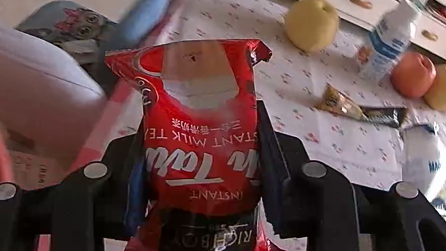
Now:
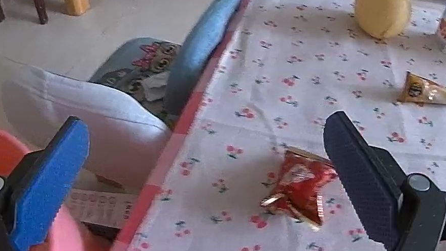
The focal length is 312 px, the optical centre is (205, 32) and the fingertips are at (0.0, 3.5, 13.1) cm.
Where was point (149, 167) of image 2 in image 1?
[86, 131]
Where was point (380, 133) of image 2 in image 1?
[298, 131]
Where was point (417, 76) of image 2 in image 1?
[334, 89]
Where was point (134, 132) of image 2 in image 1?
[72, 94]
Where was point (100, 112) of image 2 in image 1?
[38, 68]
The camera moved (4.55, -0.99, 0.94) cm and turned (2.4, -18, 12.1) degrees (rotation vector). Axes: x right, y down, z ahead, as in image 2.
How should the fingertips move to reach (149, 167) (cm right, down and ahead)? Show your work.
Match in image 1: (86, 131)
Lens distortion: too large to triangulate
Depth by eye: about 27.9 cm
Right of the camera: about -5.4 cm
Down from the camera: about 13.1 cm
Offset = (right, down, depth) - fingertips = (-5.4, 13.1, 27.9) - (0.0, 3.5, 13.1) = (-5.4, 9.6, 14.8) cm
Would the fingertips close on that exact spot? no
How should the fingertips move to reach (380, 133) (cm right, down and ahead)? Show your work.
Match in image 1: (298, 131)
Lens distortion: too large to triangulate
Depth by eye: about 25.0 cm
Right of the camera: about 16.6 cm
Down from the camera: about 9.5 cm
Offset = (right, down, depth) - fingertips = (16.6, 9.5, 25.0) - (0.0, 3.5, 13.1) = (16.6, 6.0, 11.9) cm
Would the fingertips close on that exact spot? no
